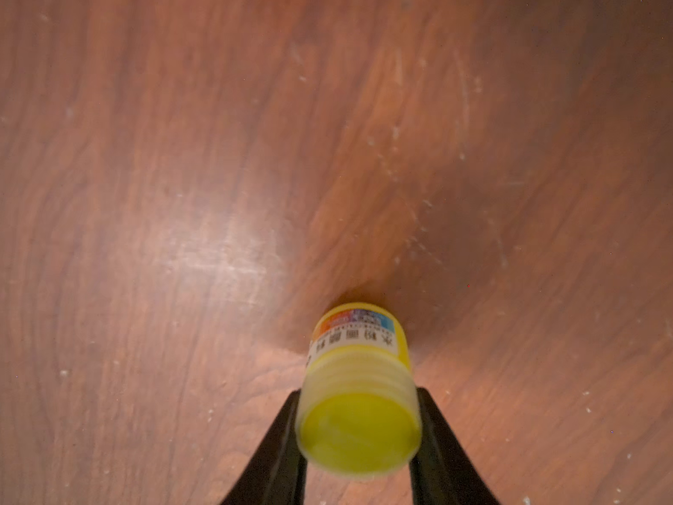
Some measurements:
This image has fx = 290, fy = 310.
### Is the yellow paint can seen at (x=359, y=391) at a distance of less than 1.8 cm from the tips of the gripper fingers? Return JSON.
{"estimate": false}

